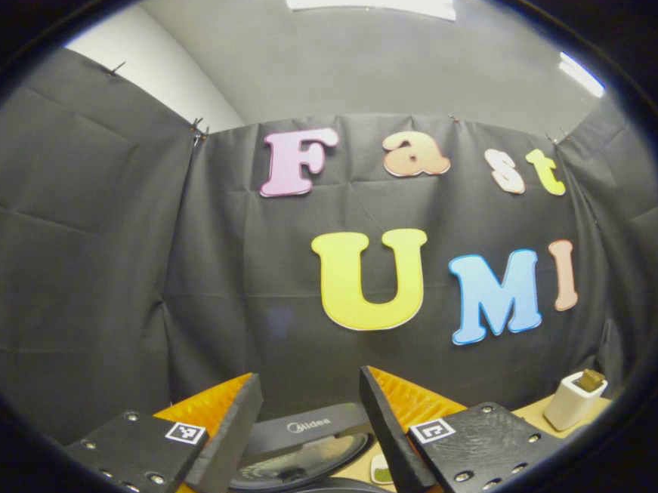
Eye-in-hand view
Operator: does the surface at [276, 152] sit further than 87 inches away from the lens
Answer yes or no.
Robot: No.
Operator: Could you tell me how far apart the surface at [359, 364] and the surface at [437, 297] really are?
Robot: I get 13 inches.
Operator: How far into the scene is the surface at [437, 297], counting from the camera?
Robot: About 27 inches.
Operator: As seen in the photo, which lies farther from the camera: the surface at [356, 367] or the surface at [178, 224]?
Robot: I think the surface at [178, 224].
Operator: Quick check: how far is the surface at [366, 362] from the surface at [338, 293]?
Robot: ~10 inches
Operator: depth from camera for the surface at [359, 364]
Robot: Looks like 26 inches.
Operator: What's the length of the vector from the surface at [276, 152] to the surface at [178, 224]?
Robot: I'd say 21 inches.
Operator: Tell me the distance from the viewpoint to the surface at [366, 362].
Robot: About 26 inches.
